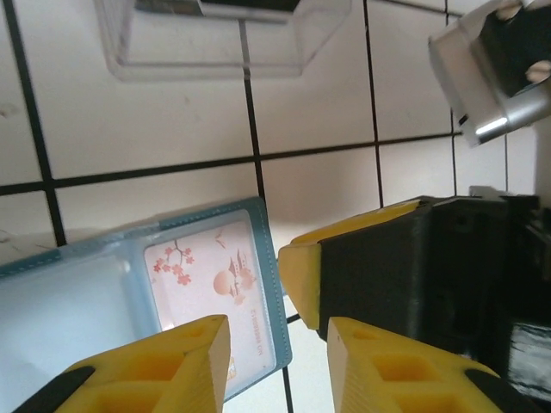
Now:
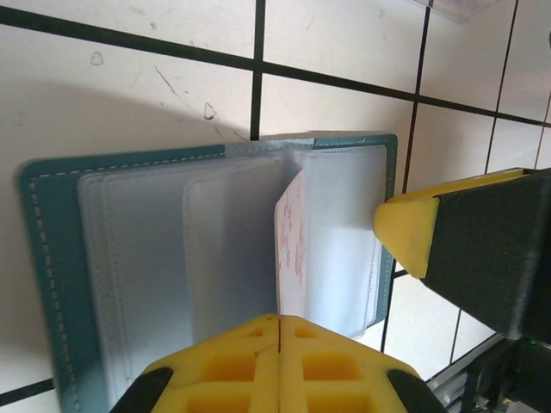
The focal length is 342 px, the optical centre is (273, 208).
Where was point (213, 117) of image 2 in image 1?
[7, 239]
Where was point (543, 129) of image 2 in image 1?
[453, 139]
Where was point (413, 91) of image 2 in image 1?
[251, 153]
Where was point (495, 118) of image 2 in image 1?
[377, 147]
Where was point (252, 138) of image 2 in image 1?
[59, 245]
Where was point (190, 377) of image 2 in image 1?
on the gripper
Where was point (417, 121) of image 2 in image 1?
[266, 178]
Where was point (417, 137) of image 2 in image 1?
[271, 191]
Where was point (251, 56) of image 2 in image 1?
[38, 178]
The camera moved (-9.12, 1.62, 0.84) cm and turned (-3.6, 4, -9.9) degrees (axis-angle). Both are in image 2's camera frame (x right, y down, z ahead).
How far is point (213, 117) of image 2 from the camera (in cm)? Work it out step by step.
Same point in image 1: (7, 239)
Lens distortion: small
With the camera's turn undone = (7, 239) rotated by (3.6, -4, 9.9) degrees = (-33, 168)
Parallax in x = -33 - 213 = -246 px
Pixels from centre = -33 - 273 = -306 px
Depth = (focal length · move right - pixels from centre · move ahead) / parallax = (342 · (-9.12) - (-306) · 0.84) / (-246) = (-3119.04 - (-257.04)) / (-246) = -2862 / (-246) = 11.6 cm
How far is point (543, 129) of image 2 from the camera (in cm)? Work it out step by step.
Same point in image 1: (453, 139)
Lens distortion: small
With the camera's turn undone = (453, 139) rotated by (3.6, -4, 9.9) degrees = (436, 149)
Parallax in x = 436 - 543 = -107 px
Pixels from centre = 436 - 273 = 163 px
Depth = (focal length · move right - pixels from centre · move ahead) / parallax = (342 · (-9.12) - 163 · 0.84) / (-107) = (-3119.04 - 136.92) / (-107) = -3255.96 / (-107) = 30.4 cm
